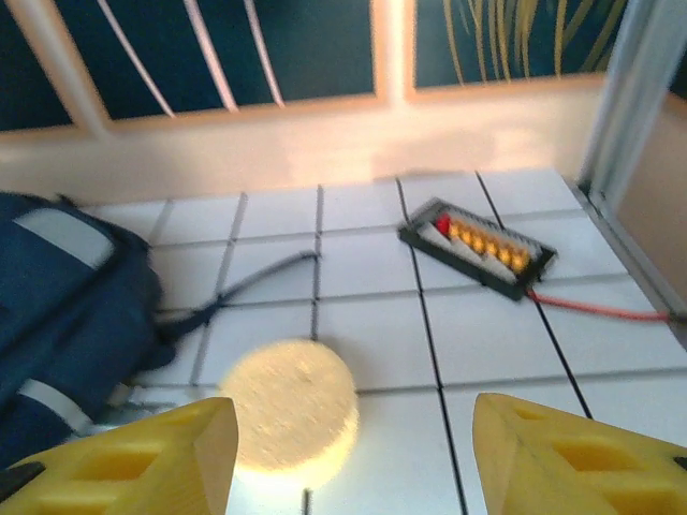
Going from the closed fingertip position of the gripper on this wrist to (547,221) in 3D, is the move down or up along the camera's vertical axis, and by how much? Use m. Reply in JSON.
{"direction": "up", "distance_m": 0.078}

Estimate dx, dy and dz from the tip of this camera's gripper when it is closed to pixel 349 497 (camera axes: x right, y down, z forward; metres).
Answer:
(0.002, 0.119, 0.181)

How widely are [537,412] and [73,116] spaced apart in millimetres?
570

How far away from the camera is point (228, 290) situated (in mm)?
425

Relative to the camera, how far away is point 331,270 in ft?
1.416

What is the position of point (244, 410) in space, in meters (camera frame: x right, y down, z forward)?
(-0.068, 0.102, 0.289)

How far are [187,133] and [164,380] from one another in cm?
29.2

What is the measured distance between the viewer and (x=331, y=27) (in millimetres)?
425

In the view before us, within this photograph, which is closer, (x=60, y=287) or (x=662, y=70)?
(x=60, y=287)

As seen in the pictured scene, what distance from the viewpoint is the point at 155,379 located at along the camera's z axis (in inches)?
14.00

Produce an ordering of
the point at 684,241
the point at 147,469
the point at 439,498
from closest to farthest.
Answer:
the point at 147,469, the point at 439,498, the point at 684,241

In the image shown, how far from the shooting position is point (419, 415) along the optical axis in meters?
0.311

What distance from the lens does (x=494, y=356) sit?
341 millimetres

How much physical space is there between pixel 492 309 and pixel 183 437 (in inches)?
13.54

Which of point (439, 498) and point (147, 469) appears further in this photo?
point (439, 498)

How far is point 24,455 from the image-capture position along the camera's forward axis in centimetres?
26.5

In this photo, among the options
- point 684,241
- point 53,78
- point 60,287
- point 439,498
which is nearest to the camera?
point 439,498

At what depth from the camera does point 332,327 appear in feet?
1.244

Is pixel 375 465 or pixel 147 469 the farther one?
pixel 375 465

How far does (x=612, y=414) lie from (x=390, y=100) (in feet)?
1.205

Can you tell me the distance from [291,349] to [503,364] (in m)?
0.168

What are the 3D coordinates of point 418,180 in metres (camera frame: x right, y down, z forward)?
(0.095, -0.103, 0.535)

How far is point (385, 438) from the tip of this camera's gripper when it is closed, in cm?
22.9

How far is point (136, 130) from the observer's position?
1.626 ft

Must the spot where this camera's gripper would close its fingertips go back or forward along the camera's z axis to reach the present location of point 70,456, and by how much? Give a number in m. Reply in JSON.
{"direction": "back", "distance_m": 0.027}

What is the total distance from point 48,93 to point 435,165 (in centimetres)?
45.2

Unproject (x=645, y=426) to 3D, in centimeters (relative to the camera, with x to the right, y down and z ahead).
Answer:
(20.8, 11.3, 28.9)
